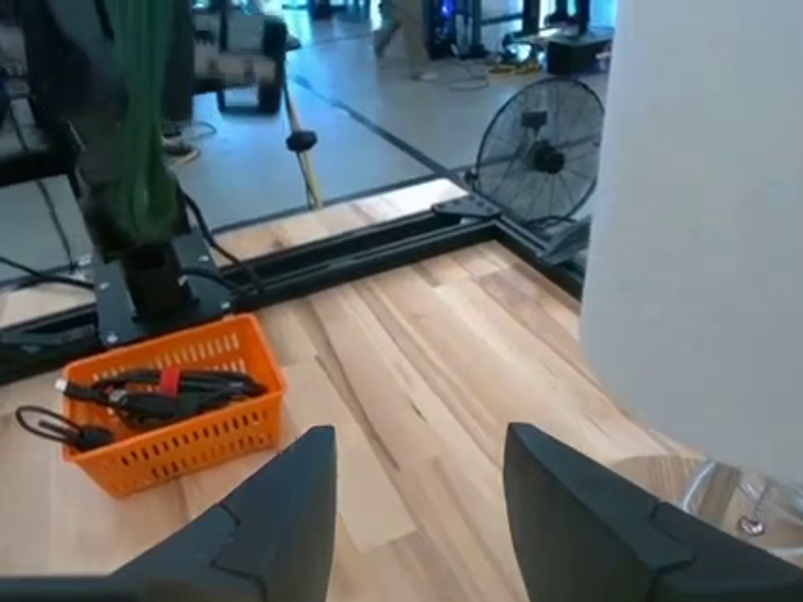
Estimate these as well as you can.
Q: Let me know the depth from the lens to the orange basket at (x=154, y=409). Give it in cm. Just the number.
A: 44.5
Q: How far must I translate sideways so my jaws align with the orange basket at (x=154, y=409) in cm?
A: 16.6 to the left
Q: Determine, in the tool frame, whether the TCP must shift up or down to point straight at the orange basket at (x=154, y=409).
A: down
